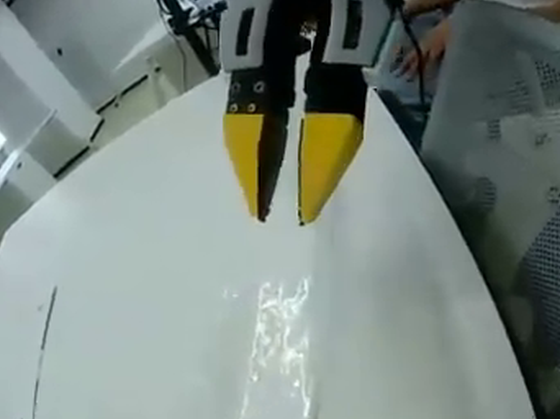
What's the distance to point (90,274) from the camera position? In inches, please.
Maybe 18.4 inches.

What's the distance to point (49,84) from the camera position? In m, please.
Depth: 3.068 metres.

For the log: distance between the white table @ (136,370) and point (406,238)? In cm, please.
Looks like 29.3 centimetres.

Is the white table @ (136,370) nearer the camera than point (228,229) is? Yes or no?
Yes

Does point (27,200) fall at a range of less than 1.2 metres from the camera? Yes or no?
No

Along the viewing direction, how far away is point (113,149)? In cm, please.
Estimated at 75.9 centimetres.

